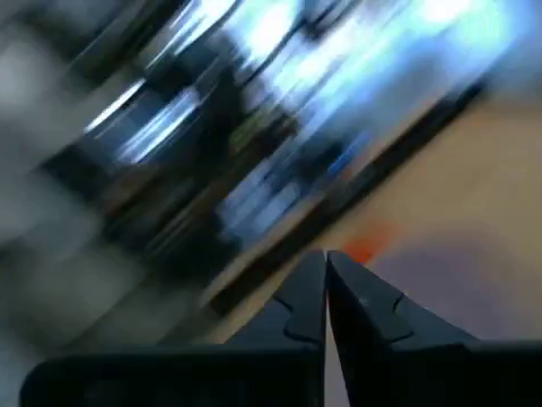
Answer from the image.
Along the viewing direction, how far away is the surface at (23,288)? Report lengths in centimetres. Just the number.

241

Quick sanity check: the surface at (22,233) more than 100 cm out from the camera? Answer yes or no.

yes

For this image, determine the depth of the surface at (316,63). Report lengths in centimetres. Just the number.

246

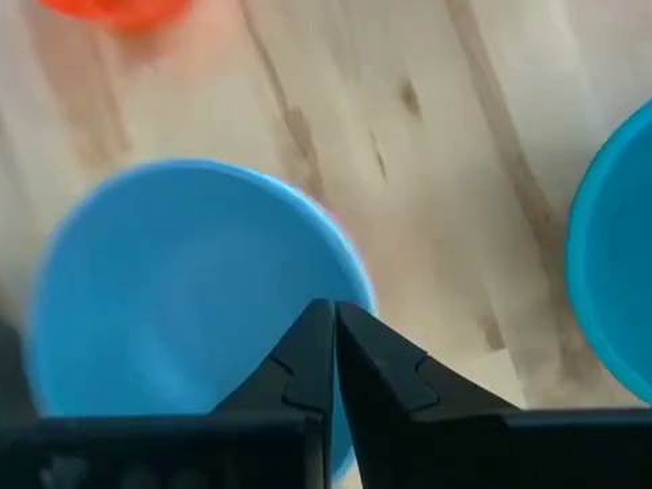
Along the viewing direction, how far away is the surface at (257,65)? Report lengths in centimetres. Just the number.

27

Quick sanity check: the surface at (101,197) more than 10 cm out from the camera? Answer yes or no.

yes

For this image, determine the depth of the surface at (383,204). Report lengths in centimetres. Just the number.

26

